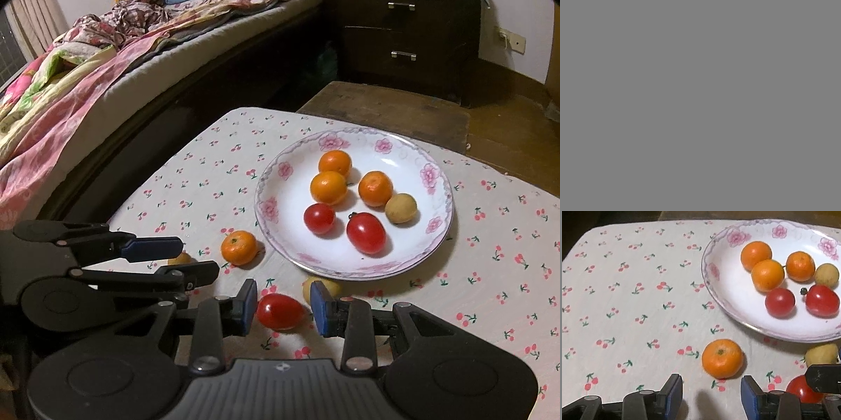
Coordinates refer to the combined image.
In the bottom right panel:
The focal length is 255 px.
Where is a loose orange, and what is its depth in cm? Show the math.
Location: (723, 359)
Edge pixels: (701, 359), (744, 359)
Span in pixels = 744 − 701 = 43 px
Actual span ≈ 3.6 cm
Depth = focal length × actual span / span in pixels = 255 × 3.6 / 43 = 21.3 cm
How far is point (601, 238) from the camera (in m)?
0.341
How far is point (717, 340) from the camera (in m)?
0.213
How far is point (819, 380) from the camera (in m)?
0.149
